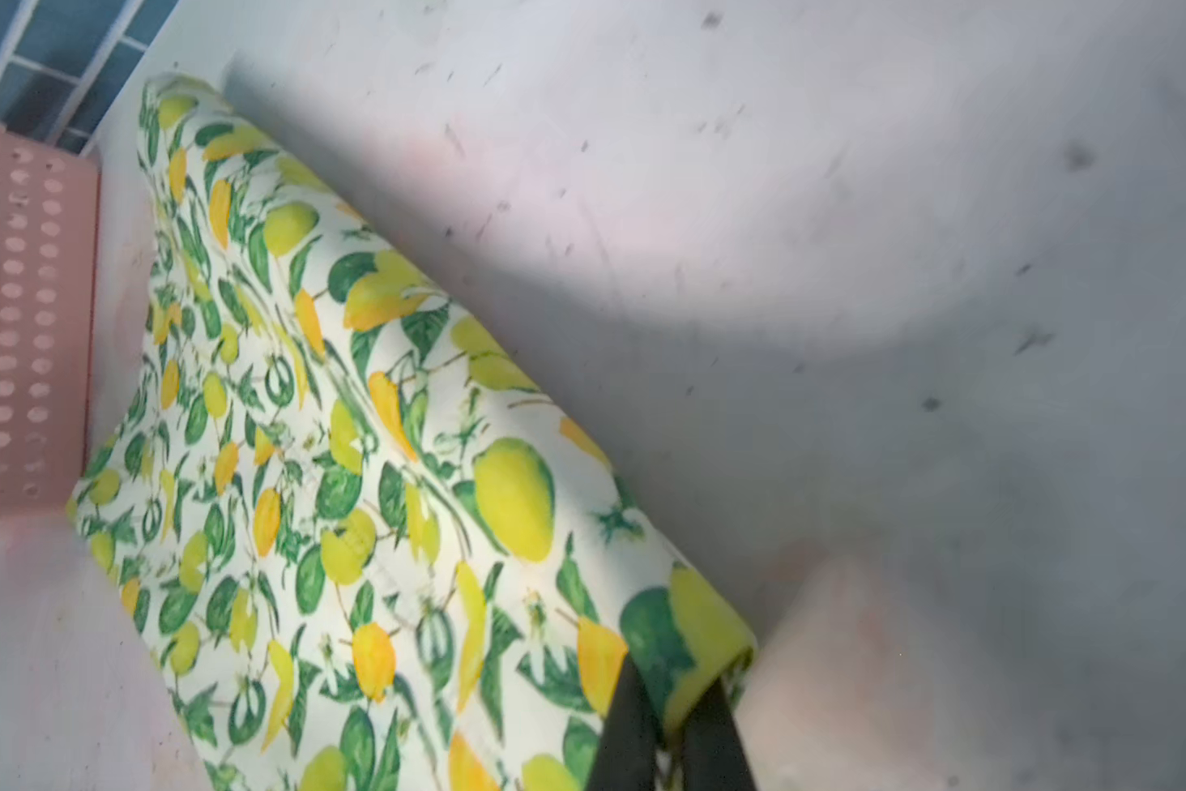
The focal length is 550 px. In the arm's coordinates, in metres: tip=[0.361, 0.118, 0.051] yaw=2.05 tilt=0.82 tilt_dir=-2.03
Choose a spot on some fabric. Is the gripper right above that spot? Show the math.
Fabric: at (386, 561)
Where the gripper would land: (656, 675)
Gap right in the picture ≈ -0.117 m
Gap up in the picture ≈ 0.005 m
Picture right, in the arm's axes = (cos(yaw), sin(yaw)) = (cos(2.05), sin(2.05)) = (-0.461, 0.887)
Picture up, in the arm's axes = (-sin(yaw), cos(yaw)) = (-0.887, -0.461)
Move = gap right × picture right + gap up × picture up = -0.117 × (-0.461, 0.887) + 0.005 × (-0.887, -0.461) = (0.050, -0.106) m
New position = tip + move = (0.361, 0.118) + (0.050, -0.106) = (0.411, 0.012) m
Length of the move = √(0.050² + (-0.106)²) = 0.117 m
Lined up (within 0.02 m)? 0.117 ≥ 0.02, so no
